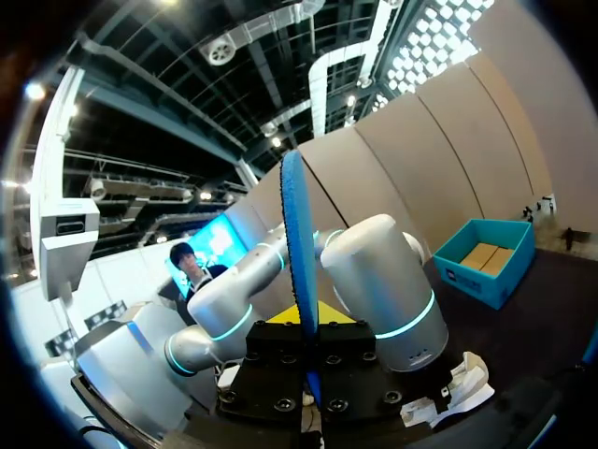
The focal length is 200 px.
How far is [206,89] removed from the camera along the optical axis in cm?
315.6

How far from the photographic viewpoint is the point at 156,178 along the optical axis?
4027 millimetres

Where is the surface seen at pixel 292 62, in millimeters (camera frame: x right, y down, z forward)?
(-462, -4073, 3474)

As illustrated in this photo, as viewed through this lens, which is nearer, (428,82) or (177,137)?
(428,82)

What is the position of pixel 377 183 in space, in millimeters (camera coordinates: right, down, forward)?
(644, -452, 1812)

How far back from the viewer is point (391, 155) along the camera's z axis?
177.4cm

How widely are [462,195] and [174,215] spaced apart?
21.722 ft

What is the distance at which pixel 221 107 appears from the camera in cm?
403.3

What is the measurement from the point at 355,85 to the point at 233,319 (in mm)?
6870

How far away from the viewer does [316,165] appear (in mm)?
1651

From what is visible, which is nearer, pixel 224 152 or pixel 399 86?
pixel 399 86

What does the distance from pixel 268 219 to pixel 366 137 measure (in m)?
1.329

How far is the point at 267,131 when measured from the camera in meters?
5.490

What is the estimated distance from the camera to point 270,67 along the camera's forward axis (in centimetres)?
337.8

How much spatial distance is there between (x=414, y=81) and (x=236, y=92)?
188.26 inches

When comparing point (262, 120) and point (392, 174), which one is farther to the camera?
point (262, 120)

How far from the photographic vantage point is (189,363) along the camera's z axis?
32.9 centimetres

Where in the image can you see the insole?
[299,253]
